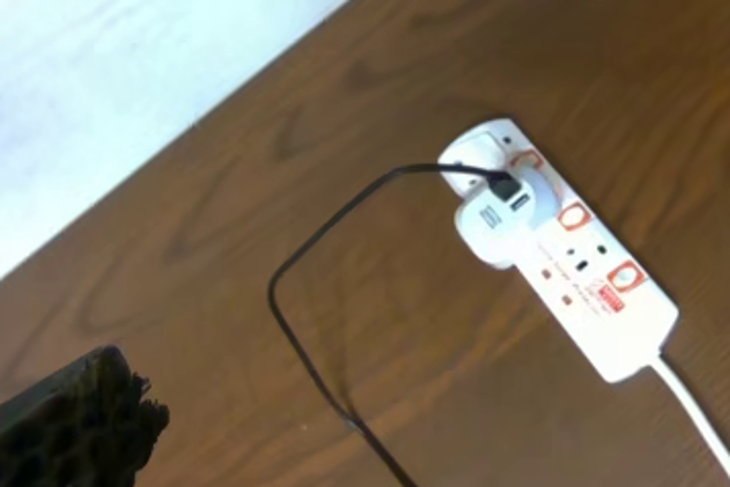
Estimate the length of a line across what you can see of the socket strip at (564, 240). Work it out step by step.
Physical size: about 6.5 cm
Edge pixels: (523, 277), (594, 214)
Size in the image = sqrt((594 - 523)^2 + (277 - 214)^2) = 95 px
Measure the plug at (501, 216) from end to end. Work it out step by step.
Physical size: about 6.8 cm
Edge pixels: (472, 250), (538, 174)
Size in the image = sqrt((538 - 472)^2 + (250 - 174)^2) = 101 px
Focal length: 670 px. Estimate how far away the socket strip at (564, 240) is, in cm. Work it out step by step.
Distance from the camera = focal length * physical size / size in the image = 670 * 6.5 / 95 = 45.8 cm
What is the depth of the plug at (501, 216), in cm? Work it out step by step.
Distance from the camera = focal length * physical size / size in the image = 670 * 6.8 / 101 = 45.1 cm
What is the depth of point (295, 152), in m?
0.596
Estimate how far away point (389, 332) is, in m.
0.501
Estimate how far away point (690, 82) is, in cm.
49.7
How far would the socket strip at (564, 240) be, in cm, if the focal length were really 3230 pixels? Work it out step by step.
Distance from the camera = focal length * physical size / size in the image = 3230 * 6.5 / 95 = 221.0 cm
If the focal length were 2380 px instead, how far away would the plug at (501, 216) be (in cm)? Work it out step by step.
Distance from the camera = focal length * physical size / size in the image = 2380 * 6.8 / 101 = 160.2 cm
